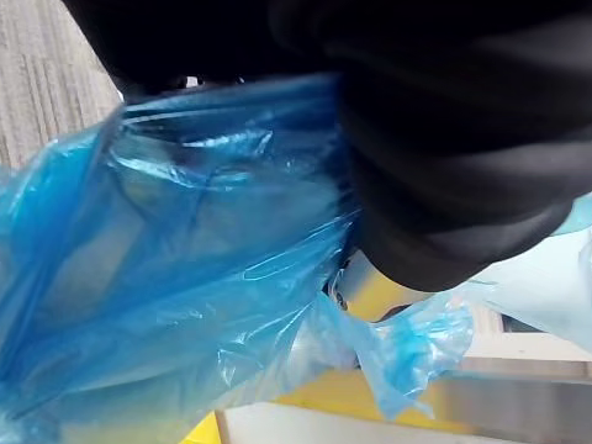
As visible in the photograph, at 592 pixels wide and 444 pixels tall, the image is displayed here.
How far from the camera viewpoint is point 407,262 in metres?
0.071

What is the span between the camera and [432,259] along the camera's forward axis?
0.223 feet

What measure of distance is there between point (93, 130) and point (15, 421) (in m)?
0.075

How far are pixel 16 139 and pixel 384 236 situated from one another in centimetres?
65.3

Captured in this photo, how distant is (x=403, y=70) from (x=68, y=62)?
0.732 m

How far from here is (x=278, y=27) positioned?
64 mm

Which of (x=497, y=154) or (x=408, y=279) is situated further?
(x=408, y=279)

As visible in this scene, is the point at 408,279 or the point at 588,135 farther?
the point at 408,279

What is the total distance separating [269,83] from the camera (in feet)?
0.245

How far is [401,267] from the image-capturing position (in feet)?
0.239

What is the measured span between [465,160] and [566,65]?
0.051 feet

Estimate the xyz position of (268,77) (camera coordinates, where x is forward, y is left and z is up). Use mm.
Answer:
(76, 5, 28)

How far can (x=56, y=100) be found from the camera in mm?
616

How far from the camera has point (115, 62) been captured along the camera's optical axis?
8.0cm

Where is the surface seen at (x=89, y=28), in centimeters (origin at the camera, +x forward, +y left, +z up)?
(7.5, 3.8, 3.5)

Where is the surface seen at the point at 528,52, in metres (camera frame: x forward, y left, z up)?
(0.043, -0.027, 0.019)

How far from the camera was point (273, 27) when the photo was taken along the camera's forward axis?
0.065m

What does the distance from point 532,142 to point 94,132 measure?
9.4cm

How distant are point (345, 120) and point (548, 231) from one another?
0.040 meters

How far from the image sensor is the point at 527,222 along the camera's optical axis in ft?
0.191
